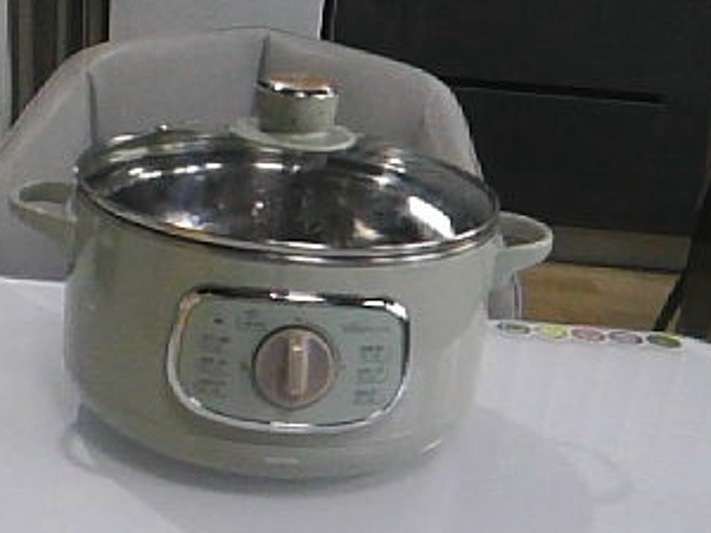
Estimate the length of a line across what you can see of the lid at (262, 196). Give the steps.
Actual size: about 22.9 cm
Edges: (78, 186), (497, 210)
Size in the image = sqrt((497 - 78)^2 + (210 - 186)^2) = 420 px
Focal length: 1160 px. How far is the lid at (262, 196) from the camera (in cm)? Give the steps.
Distance from the camera = focal length * actual size / size in the image = 1160 * 22.9 / 420 = 63.2 cm
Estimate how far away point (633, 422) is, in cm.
74.8
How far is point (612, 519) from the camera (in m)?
0.634
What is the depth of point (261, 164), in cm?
63.3
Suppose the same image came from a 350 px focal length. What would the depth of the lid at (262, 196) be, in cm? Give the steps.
Distance from the camera = focal length * actual size / size in the image = 350 * 22.9 / 420 = 19.1 cm
